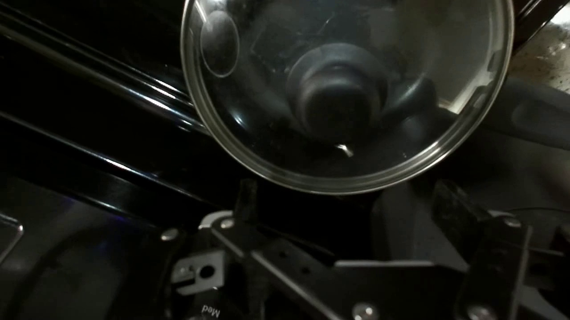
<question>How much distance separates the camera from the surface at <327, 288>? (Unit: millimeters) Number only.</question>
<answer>78</answer>
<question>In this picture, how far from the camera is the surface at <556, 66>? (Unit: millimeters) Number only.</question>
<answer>332</answer>
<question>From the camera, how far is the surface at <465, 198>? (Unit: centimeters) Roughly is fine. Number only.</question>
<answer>14</answer>
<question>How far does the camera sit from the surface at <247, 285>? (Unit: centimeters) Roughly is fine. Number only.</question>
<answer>10</answer>
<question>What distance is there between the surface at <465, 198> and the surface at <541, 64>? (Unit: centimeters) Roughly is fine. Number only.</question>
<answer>29</answer>
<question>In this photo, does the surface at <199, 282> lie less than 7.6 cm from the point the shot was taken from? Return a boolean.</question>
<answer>false</answer>
